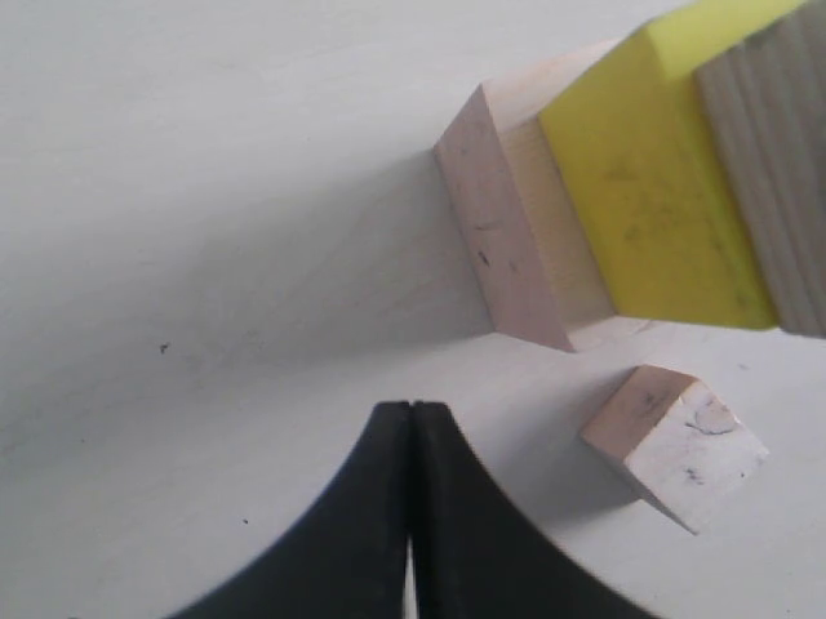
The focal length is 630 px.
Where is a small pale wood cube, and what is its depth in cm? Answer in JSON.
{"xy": [664, 431], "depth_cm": 21.9}
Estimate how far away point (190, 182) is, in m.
0.235
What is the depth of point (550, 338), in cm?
18.7
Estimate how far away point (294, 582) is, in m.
0.063
